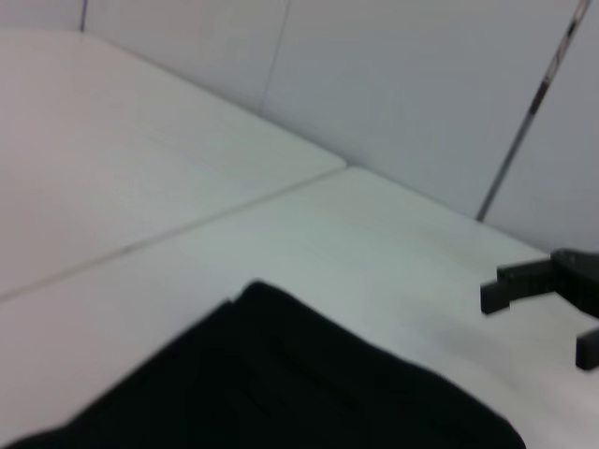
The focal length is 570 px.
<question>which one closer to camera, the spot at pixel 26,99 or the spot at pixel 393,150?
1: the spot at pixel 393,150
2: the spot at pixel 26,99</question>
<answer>2</answer>
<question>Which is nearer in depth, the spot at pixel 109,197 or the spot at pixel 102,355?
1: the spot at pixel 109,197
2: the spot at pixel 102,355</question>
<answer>2</answer>
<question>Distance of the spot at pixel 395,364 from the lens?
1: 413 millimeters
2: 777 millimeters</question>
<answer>1</answer>
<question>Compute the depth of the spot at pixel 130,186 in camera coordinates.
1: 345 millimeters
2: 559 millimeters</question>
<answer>2</answer>
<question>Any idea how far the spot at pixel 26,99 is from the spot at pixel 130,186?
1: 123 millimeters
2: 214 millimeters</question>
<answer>2</answer>
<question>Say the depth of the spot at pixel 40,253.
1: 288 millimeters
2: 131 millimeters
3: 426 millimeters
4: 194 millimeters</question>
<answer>3</answer>
